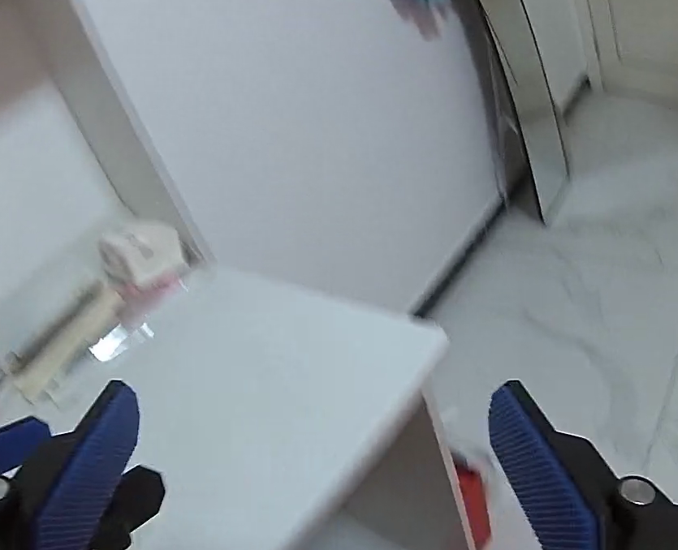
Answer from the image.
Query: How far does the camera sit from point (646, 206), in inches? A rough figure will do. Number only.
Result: 64
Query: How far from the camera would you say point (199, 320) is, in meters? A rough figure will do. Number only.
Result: 0.63
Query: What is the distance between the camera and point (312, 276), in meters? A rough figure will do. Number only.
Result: 1.19
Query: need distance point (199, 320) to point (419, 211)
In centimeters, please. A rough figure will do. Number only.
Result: 97
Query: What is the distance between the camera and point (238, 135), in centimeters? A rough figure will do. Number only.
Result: 97
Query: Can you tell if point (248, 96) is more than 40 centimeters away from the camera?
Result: yep
